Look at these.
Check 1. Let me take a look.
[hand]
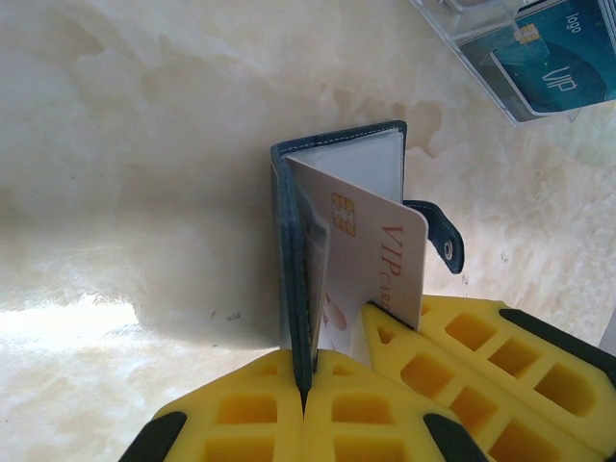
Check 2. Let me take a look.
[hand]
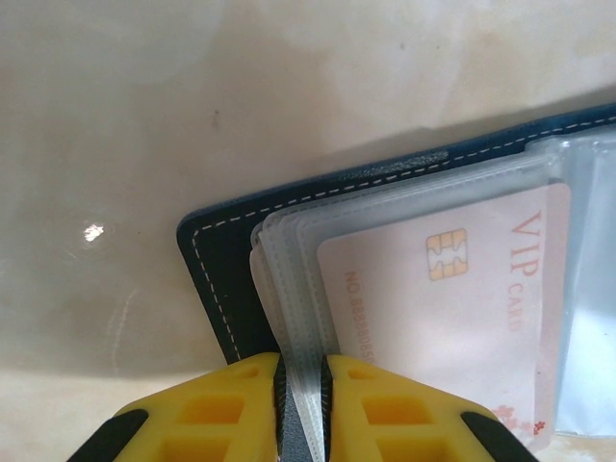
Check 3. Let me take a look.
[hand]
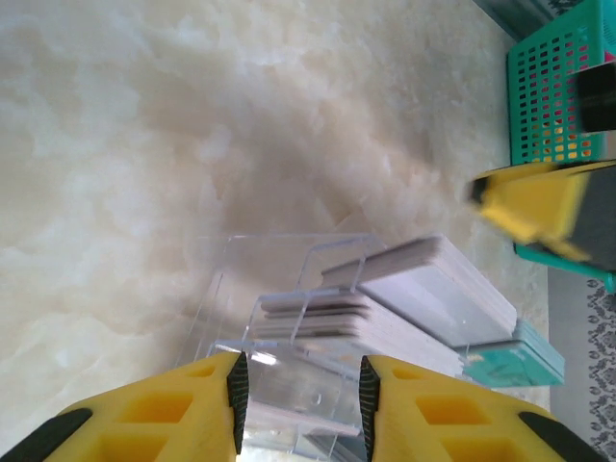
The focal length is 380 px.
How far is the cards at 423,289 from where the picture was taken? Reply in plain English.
I'd estimate 14.3 centimetres.
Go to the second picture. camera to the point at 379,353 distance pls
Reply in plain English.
9.1 centimetres or so.
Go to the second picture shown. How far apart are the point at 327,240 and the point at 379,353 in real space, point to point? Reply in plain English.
My estimate is 3.3 centimetres.
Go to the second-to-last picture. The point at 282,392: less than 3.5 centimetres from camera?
No.
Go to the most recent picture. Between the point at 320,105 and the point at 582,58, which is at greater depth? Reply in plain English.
It would be the point at 582,58.
